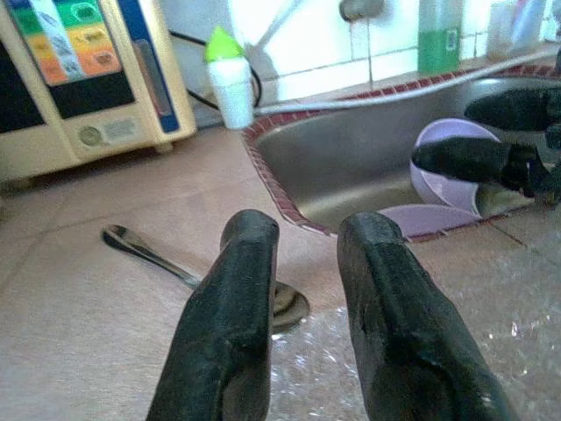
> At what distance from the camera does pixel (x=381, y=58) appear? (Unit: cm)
That's 56.4 centimeters.
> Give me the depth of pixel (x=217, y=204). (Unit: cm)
Estimated at 27.5 centimeters.
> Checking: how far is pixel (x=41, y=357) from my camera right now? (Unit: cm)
Roughly 16.6 centimeters from the viewpoint.
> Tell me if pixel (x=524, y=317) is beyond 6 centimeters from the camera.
Yes.
